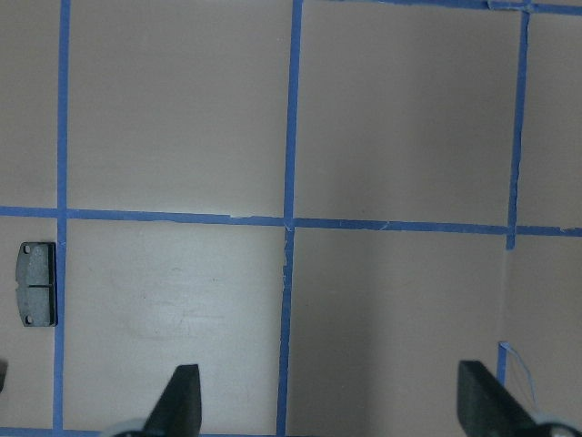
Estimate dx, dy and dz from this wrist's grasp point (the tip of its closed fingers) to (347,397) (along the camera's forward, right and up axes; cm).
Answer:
(30.0, 4.7, -13.6)

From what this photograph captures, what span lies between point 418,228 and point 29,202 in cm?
41.3

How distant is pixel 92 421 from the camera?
0.453 meters

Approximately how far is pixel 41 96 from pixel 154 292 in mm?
236

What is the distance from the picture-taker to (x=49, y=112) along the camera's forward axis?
1.437 feet

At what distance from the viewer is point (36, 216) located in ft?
1.449

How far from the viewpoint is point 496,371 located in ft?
1.524

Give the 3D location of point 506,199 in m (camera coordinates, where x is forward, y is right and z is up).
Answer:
(0.457, 0.230, 0.022)

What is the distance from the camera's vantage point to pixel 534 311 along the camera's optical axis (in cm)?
46.3

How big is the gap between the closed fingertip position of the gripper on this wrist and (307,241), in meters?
0.294

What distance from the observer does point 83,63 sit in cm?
43.7

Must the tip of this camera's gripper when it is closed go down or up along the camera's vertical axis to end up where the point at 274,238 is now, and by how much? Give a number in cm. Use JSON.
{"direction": "up", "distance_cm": 3.8}

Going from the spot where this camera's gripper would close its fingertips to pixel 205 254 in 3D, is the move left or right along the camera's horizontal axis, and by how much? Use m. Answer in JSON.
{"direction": "left", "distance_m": 0.107}

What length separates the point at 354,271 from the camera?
455 mm

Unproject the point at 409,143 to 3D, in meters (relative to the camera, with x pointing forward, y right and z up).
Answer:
(0.451, 0.124, 0.082)

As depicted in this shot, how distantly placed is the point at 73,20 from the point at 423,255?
44.3cm

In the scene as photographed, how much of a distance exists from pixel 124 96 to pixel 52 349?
0.278 metres

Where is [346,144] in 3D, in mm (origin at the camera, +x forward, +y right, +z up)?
(449, 56, 81)

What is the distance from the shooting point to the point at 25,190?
44.1cm

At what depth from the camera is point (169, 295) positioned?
17.72 inches

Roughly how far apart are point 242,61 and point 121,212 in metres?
0.203

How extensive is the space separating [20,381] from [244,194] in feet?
1.024
